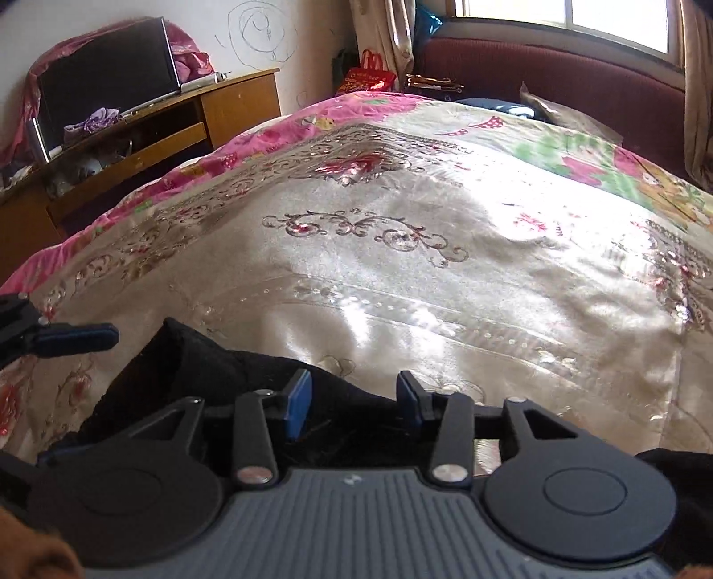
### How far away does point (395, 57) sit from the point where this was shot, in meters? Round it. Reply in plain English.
Its depth is about 1.53 meters.

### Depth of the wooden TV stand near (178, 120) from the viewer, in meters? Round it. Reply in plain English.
Roughly 0.96 meters.

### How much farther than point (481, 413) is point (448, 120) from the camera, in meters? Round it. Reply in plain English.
Approximately 0.61 meters.

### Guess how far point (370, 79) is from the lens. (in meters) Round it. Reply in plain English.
Estimated at 1.63 meters.

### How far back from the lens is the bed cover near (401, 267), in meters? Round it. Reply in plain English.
Around 0.29 meters.

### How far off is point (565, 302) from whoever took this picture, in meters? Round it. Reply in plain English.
It's about 0.25 meters away.

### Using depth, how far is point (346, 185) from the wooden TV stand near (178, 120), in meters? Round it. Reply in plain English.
Just about 0.99 meters.

